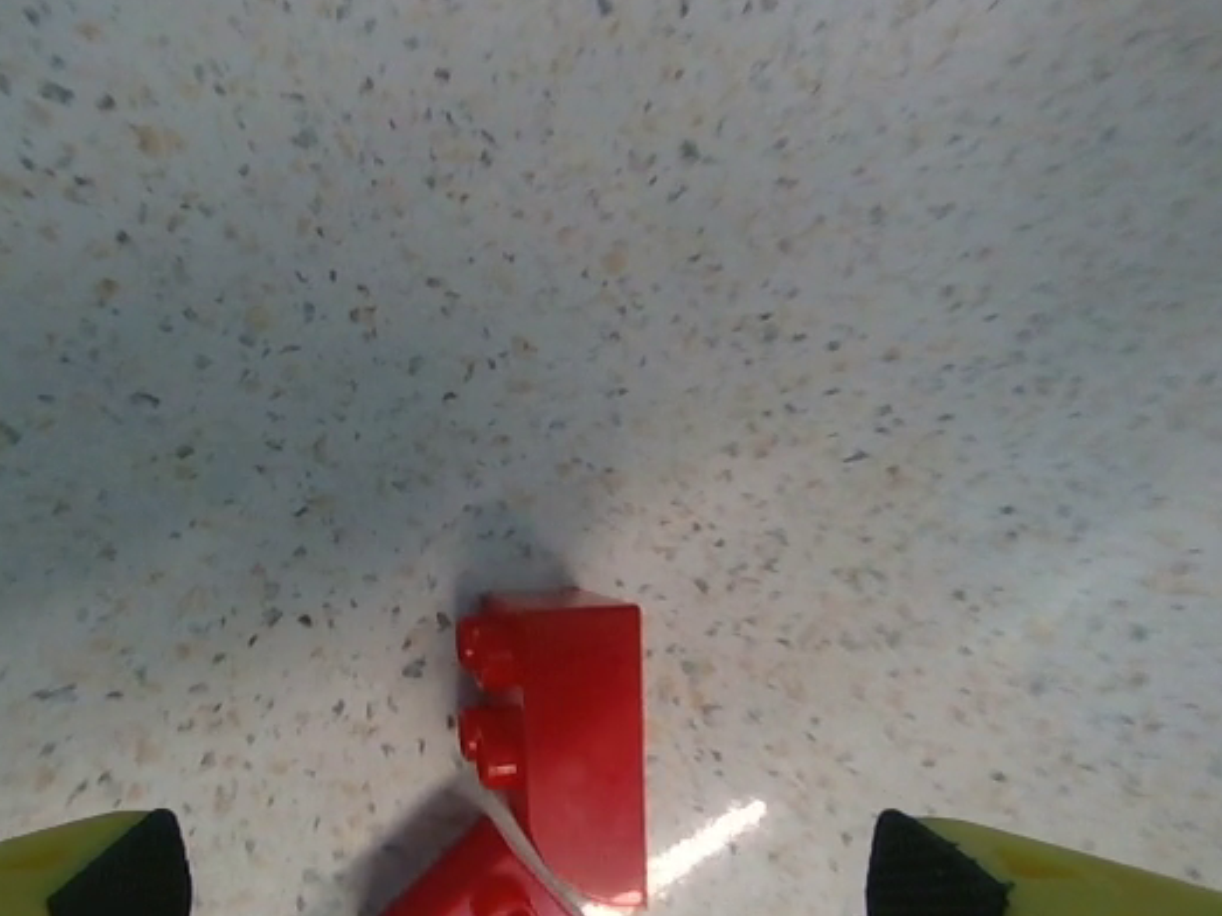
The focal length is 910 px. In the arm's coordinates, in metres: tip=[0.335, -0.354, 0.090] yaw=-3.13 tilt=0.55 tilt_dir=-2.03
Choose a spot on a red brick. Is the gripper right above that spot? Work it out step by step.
Red brick: at (561, 725)
Spot straight below the gripper: (422, 724)
Offset right in the image ≈ 0.016 m
Offset up in the image ≈ 0.005 m
Image right, in the arm's axes = (cos(yaw), sin(yaw)) = (cos(-3.13), sin(-3.13)) = (-1.000, -0.012)
Image up, in the arm's axes = (-sin(yaw), cos(yaw)) = (0.012, -1.000)
Move = offset right × image right + offset up × image up = 0.016 × (-1.000, -0.012) + 0.005 × (0.012, -1.000) = (-0.016, -0.005) m
New position = tip + move = (0.335, -0.354) + (-0.016, -0.005) = (0.319, -0.359) m
Distance to move = √((-0.016)² + (-0.005)²) = 0.017 m
Lined up (within 0.02 m)? 0.017 < 0.02, so yes
